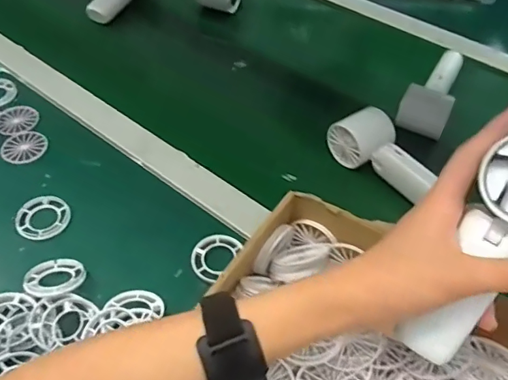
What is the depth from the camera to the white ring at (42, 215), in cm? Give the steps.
Opposite edges: (14, 218), (71, 218)
Actual span across the view ~ 5.8 cm
Span in pixels = 71 - 14 = 57 px
Focal length ~ 480 px
Distance = focal length * actual span / span in pixels = 480 * 5.8 / 57 = 48.8 cm
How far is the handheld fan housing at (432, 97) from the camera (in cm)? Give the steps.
Opposite edges: (448, 50), (417, 134)
Actual span across the view ~ 11.2 cm
Span in pixels = sqrt((448 - 417)**2 + (134 - 50)**2) = 90 px
Distance = focal length * actual span / span in pixels = 480 * 11.2 / 90 = 59.7 cm
